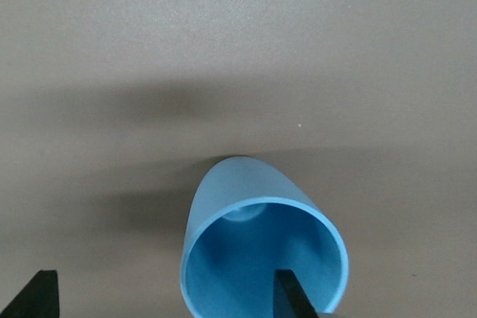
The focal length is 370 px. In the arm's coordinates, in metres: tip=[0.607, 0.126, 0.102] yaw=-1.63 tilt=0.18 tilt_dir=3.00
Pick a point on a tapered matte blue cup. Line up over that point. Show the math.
Tapered matte blue cup: pixel (262, 261)
Where the gripper would land: (178, 180)
Gap right in the image ≈ 0.056 m
Gap up in the image ≈ -0.040 m
Image right, in the arm's axes = (cos(yaw), sin(yaw)) = (cos(-1.63), sin(-1.63)) = (-0.059, -0.998)
Image up, in the arm's axes = (-sin(yaw), cos(yaw)) = (0.998, -0.059)
Move = gap right × image right + gap up × image up = 0.056 × (-0.059, -0.998) + (-0.040) × (0.998, -0.059) = (-0.043, -0.054) m
New position = tip + move = (0.607, 0.126) + (-0.043, -0.054) = (0.564, 0.072) m
Distance to move = √((-0.043)² + (-0.054)²) = 0.069 m
Already lined up (within 0.02 m)? 0.069 ≥ 0.02, so no
